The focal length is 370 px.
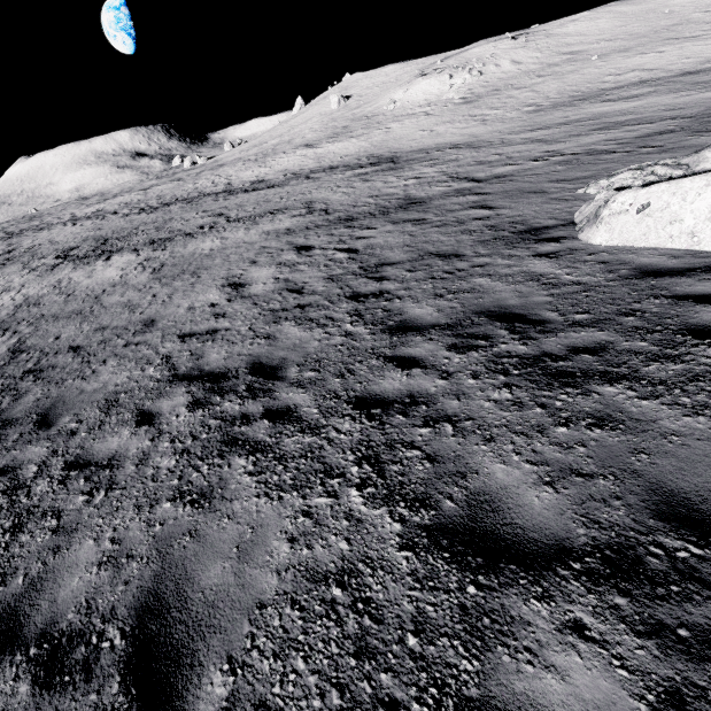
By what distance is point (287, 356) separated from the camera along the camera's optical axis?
6.52 metres

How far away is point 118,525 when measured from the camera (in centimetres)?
380

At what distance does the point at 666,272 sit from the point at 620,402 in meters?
3.79

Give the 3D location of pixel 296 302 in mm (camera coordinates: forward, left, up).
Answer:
(8869, 1420, 1278)

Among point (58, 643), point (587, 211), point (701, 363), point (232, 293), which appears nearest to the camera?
point (58, 643)

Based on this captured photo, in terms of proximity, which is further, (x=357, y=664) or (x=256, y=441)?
(x=256, y=441)

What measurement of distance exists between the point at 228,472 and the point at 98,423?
10.8 ft

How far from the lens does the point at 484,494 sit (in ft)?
10.3

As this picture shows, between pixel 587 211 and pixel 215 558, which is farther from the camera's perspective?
pixel 587 211

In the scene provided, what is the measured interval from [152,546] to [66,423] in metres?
4.11

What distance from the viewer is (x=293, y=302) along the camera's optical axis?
29.3ft

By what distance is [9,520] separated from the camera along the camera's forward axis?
14.0 feet

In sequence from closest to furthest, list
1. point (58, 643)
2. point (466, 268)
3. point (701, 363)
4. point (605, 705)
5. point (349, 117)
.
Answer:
point (605, 705)
point (58, 643)
point (701, 363)
point (466, 268)
point (349, 117)

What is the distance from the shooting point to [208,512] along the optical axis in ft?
12.0

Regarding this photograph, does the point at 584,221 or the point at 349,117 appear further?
the point at 349,117

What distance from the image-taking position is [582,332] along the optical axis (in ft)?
16.5

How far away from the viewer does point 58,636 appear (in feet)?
9.41

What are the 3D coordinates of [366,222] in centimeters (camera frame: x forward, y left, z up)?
(1431, -44, 517)

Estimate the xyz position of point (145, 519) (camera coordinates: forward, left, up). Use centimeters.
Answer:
(378, 219, -171)

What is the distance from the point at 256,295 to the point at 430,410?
283 inches

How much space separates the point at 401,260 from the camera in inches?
392

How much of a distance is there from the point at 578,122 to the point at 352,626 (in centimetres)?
3059

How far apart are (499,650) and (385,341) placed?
4.47 metres
